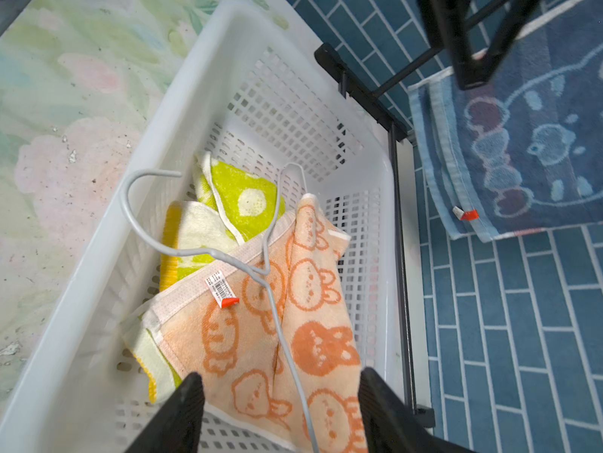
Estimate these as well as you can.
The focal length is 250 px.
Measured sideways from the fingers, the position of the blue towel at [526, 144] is 12.2 inches right.
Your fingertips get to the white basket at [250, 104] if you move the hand 1.3 inches left, 3.2 inches up and 10.5 inches forward.
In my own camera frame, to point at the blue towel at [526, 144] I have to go up.
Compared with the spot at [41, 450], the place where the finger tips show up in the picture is higher.
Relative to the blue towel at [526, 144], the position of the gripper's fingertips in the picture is lower.
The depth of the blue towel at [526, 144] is 12.4 inches.
